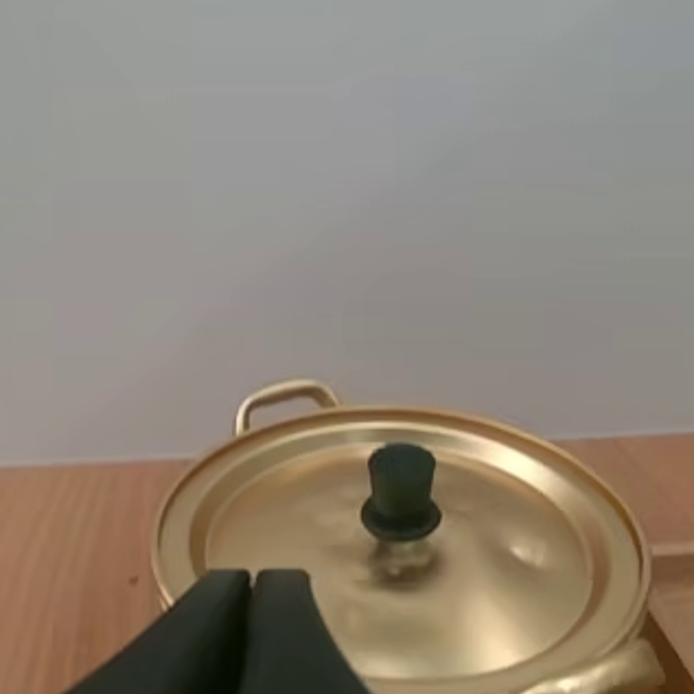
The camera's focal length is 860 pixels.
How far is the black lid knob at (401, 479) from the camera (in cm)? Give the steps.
Real size: about 3.3 cm
Endpoints: (401, 443), (401, 541)
Size in pixels = 541 - 443 = 98 px
Distance = focal length * real size / size in pixels = 860 * 3.3 / 98 = 29.0 cm
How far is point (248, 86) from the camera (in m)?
0.42
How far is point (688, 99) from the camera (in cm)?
44.4
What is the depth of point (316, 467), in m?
0.34
